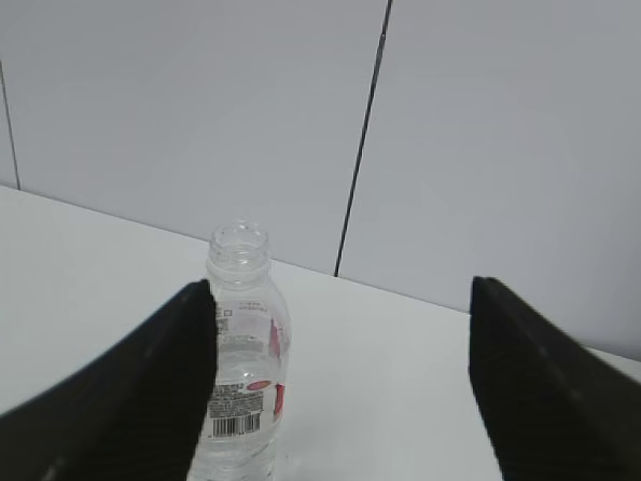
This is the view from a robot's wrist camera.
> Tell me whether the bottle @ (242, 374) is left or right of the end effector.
left
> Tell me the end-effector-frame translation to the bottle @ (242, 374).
left by 0.049 meters, then down by 0.118 meters, then forward by 0.112 meters
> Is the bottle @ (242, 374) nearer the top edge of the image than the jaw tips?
no
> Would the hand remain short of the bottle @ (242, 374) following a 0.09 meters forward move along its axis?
yes
